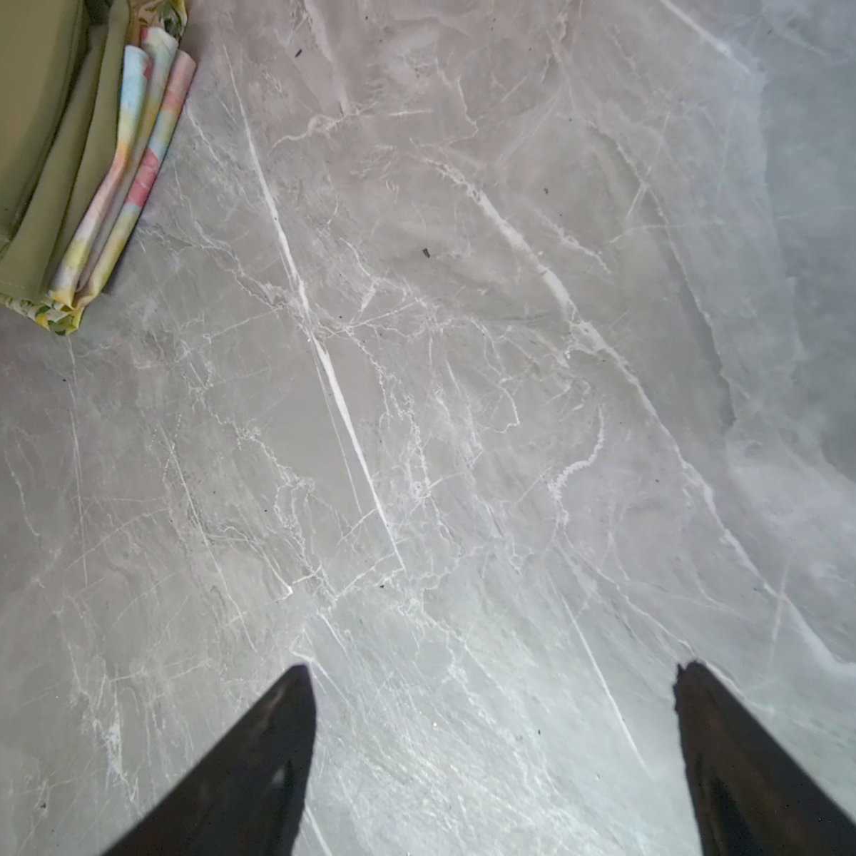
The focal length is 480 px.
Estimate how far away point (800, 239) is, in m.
0.195
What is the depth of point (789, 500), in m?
0.182
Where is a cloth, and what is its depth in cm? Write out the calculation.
Location: (185, 66)
Edge pixels: (97, 292), (189, 57)
Apparent size = √((189 − 97)² + (292 − 57)²) = 252 px
True size ≈ 17.7 cm
Depth = focal length × true size / apparent size = 480 × 17.7 / 252 = 33.7 cm
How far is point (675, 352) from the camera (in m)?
0.206
